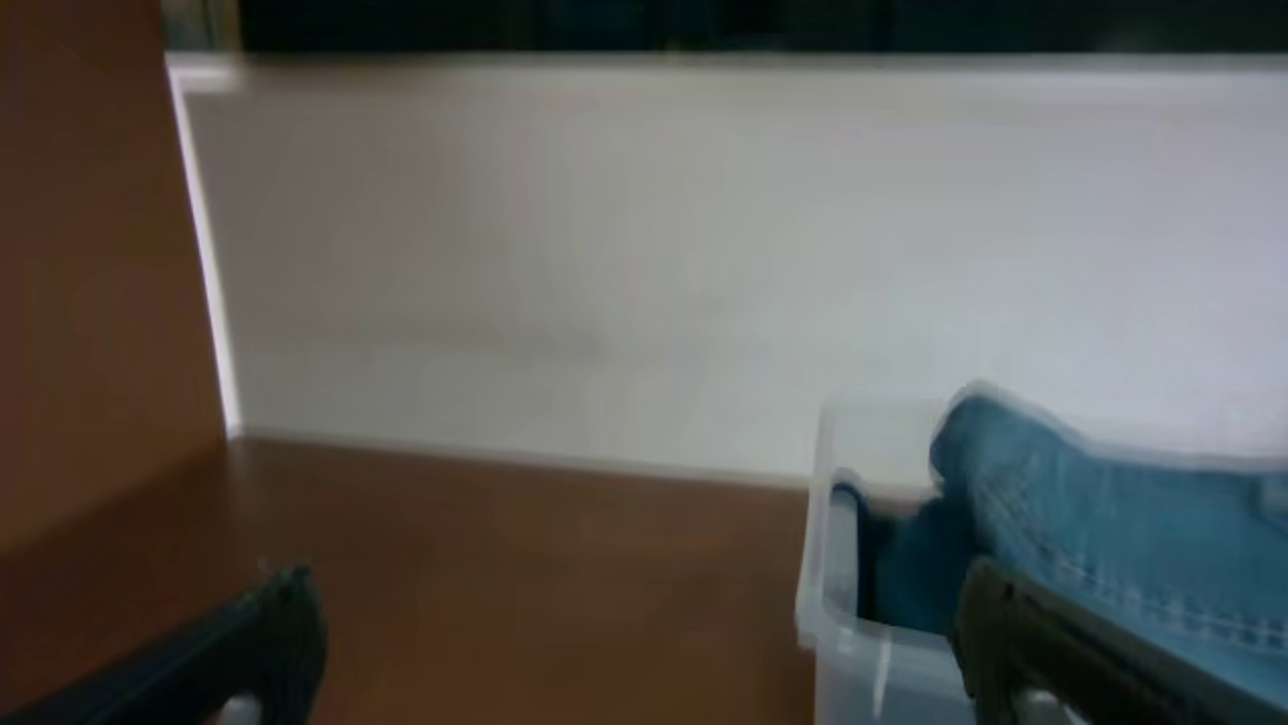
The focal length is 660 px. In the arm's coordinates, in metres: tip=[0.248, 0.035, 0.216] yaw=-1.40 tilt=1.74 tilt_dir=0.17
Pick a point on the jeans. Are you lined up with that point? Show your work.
Jeans: at (1152, 536)
Going straight down, the gripper lands: below the image
Gap right in the image ≈ 0.246 m
Gap up in the image ≈ 0.189 m
Image right, in the arm's axes = (cos(yaw), sin(yaw)) = (cos(-1.40), sin(-1.40)) = (0.170, -0.985)
Image up, in the arm's axes = (-sin(yaw), cos(yaw)) = (0.985, 0.170)
Move = gap right × image right + gap up × image up = 0.246 × (0.170, -0.985) + 0.189 × (0.985, 0.170) = (0.228, -0.210) m
Target = tip + move = (0.248, 0.035) + (0.228, -0.210) = (0.476, -0.175) m
Distance to move = √(0.228² + (-0.210)²) = 0.310 m
Lined up (within 0.02 m)? 0.310 ≥ 0.02, so no
